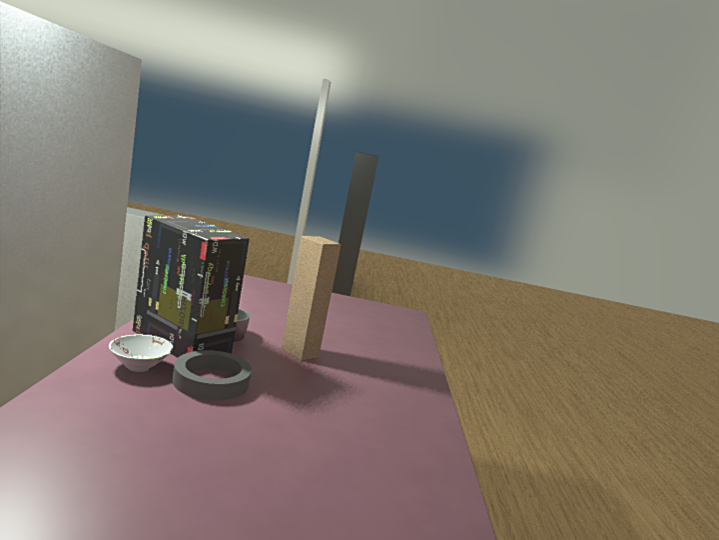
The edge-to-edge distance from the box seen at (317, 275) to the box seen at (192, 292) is 9.2 centimetres.
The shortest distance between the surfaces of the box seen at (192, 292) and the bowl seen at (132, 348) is 2.0 centimetres.
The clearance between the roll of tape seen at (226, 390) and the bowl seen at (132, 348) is 1.3 centimetres.
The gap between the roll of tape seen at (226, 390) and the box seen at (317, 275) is 11.6 centimetres.
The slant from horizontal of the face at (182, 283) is 90 degrees.
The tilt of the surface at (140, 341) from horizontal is 54 degrees.
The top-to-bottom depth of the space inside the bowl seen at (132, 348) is 2.3 centimetres.
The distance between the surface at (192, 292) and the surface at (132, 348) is 11.5 centimetres.
